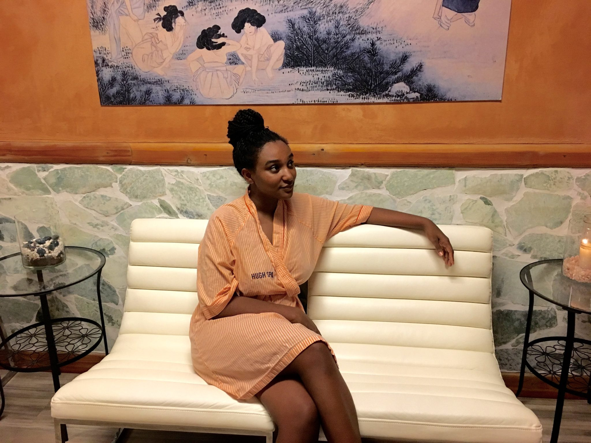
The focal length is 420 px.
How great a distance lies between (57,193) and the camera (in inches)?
83.9

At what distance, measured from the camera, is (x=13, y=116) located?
6.78 feet

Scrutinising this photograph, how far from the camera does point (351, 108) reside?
1.89 meters

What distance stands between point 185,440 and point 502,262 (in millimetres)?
1667

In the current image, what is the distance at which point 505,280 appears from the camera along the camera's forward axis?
202cm

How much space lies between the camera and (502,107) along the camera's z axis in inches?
71.7

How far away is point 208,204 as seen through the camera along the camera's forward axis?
6.79 ft

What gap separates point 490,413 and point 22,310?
233 centimetres

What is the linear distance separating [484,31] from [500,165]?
566 mm

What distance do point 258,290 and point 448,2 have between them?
141 centimetres

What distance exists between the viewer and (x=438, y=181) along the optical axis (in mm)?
1930

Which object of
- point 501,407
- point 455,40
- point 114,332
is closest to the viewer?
point 501,407

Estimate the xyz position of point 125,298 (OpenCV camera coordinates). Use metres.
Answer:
(-0.78, 0.35, 1.93)

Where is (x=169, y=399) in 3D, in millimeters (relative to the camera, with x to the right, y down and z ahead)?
(-432, 609, 1438)

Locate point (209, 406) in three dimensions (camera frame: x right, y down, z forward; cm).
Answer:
(-29, 63, 142)

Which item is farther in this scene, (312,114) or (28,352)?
(28,352)

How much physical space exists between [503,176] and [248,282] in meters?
1.23

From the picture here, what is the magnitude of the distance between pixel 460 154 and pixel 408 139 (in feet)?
0.77

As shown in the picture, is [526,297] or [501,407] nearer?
[501,407]

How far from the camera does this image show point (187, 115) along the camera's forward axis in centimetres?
197

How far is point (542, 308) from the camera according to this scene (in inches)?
79.8

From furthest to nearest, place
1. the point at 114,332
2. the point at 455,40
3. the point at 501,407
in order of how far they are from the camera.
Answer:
the point at 114,332
the point at 455,40
the point at 501,407

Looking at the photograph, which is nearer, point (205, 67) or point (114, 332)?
point (205, 67)
